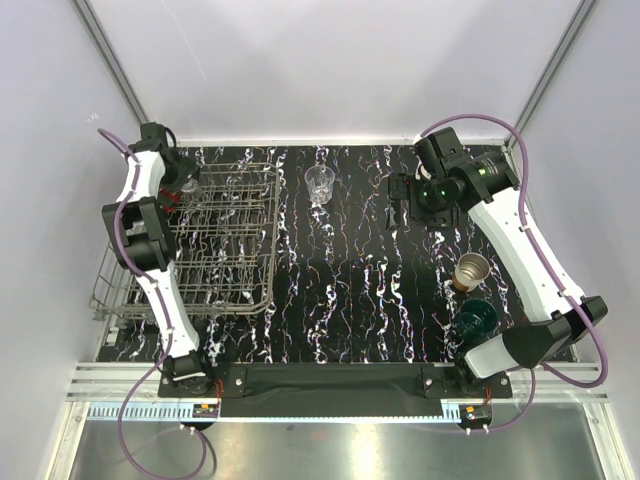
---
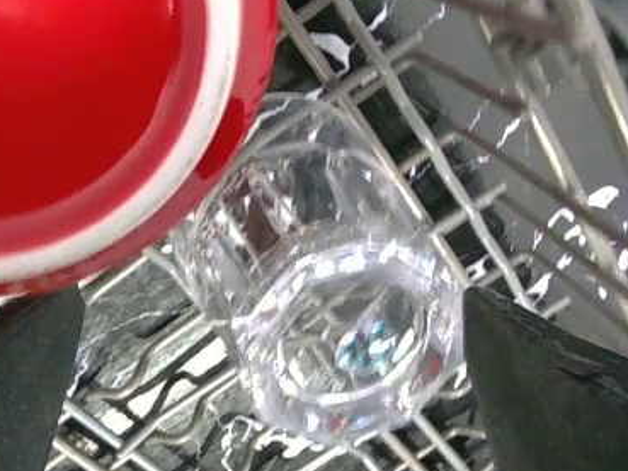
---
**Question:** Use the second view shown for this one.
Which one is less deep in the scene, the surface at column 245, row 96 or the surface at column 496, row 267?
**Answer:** The surface at column 245, row 96

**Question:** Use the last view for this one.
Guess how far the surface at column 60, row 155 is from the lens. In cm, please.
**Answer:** 8.4 cm

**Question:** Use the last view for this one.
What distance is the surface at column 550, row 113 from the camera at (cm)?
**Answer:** 22.3 cm

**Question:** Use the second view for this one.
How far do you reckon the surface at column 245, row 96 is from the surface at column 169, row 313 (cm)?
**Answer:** 13.9 cm

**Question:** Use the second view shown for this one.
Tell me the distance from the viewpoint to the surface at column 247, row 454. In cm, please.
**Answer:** 25.4 cm

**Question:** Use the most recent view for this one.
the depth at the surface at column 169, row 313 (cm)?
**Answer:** 21.4 cm

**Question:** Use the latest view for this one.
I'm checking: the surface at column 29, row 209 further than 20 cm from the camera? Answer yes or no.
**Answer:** No

